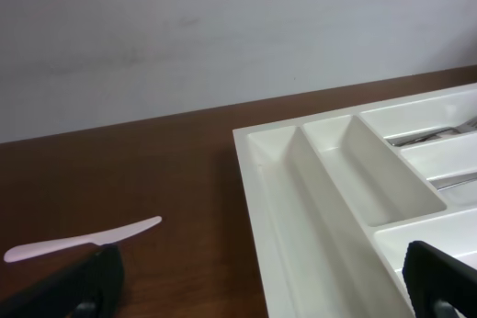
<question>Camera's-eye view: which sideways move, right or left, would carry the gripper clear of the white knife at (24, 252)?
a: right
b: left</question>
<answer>a</answer>
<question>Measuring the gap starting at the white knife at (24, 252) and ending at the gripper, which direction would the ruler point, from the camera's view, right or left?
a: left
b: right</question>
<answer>b</answer>
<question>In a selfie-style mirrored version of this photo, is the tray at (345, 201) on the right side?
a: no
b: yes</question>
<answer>a</answer>
